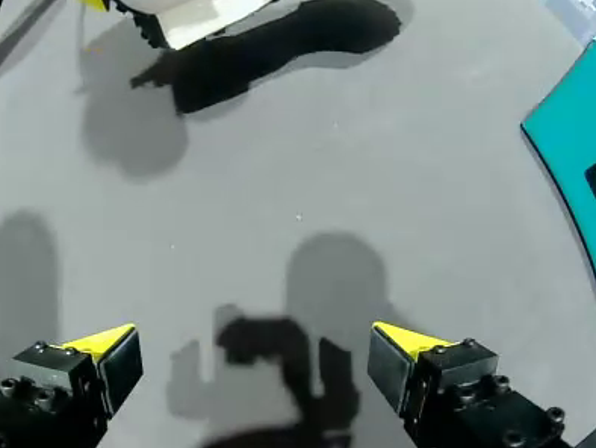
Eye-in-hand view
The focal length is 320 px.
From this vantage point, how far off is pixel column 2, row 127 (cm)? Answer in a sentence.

The picture puts pixel column 2, row 127 at a depth of 26.3 centimeters.

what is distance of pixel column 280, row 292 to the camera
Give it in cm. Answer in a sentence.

The camera is separated from pixel column 280, row 292 by 22.5 centimeters.

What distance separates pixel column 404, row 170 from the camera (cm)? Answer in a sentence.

In this image, the depth of pixel column 404, row 170 is roughly 25.4 centimeters.

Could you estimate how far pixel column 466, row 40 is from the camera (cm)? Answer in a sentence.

The distance from the camera to pixel column 466, row 40 comes out to 30.6 centimeters.

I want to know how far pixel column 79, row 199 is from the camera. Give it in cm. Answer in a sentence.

The distance from the camera to pixel column 79, row 199 is 24.0 centimeters.

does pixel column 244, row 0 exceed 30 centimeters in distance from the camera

nope

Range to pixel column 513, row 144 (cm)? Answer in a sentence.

Pixel column 513, row 144 is at a depth of 26.6 centimeters.

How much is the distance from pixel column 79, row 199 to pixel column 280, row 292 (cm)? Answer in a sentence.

As the crow flies, pixel column 79, row 199 to pixel column 280, row 292 is 19.7 centimeters.

